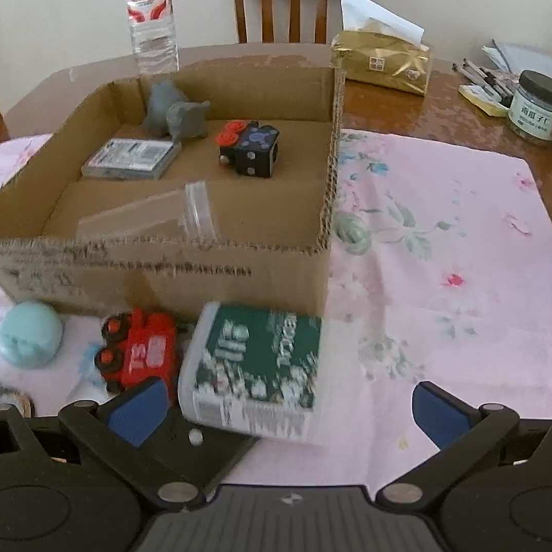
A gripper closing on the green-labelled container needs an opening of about 63 mm.
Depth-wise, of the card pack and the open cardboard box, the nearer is the open cardboard box.
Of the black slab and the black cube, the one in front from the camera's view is the black slab.
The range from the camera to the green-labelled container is 175 mm.
